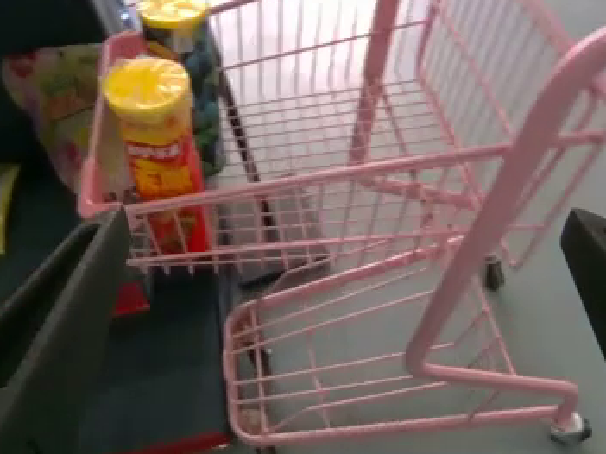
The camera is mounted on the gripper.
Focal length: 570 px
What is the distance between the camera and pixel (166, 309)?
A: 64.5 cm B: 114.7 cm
B
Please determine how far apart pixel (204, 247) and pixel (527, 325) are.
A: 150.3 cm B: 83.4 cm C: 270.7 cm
B
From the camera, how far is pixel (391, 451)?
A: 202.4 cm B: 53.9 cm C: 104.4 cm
C
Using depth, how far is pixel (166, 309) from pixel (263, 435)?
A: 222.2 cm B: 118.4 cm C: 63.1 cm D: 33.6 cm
D
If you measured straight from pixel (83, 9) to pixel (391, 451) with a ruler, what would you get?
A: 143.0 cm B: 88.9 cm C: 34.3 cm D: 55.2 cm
B
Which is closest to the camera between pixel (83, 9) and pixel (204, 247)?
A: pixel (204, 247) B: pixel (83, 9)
A
